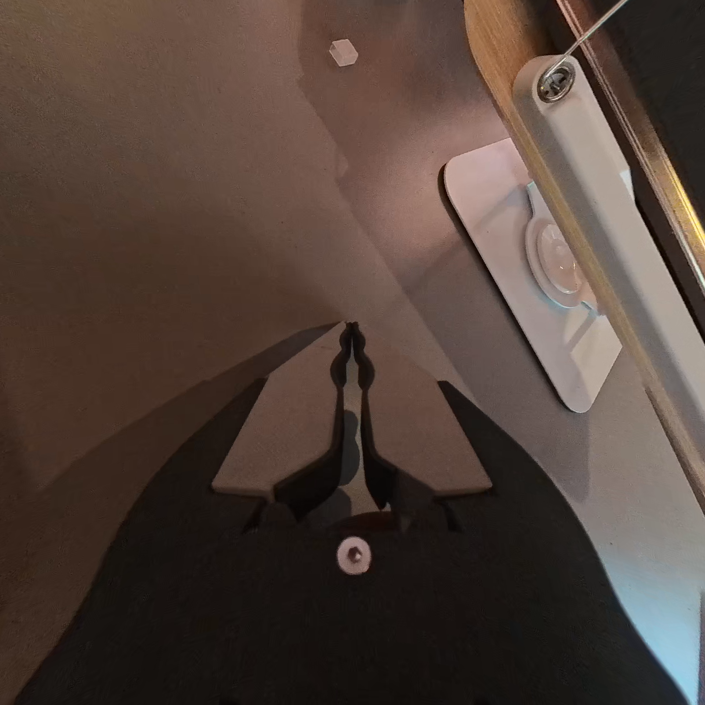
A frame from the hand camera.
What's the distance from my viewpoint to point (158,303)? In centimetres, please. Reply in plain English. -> The distance between the lens and point (158,303) is 11.7cm.
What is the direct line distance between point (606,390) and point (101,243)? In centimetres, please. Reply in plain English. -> In the real scene, point (606,390) and point (101,243) are separated by 36.9cm, point to point.
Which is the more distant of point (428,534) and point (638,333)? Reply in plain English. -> Given point (428,534) and point (638,333), the farther one from the lens is point (638,333).
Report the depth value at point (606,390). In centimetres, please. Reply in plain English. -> The range from the camera to point (606,390) is 26.9cm.
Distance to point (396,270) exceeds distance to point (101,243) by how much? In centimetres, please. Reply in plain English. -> From the camera, point (396,270) is more distant than point (101,243) by 6.7cm.
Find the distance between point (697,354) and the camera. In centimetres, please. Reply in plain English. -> The z-distance from the camera to point (697,354) is 12.1cm.
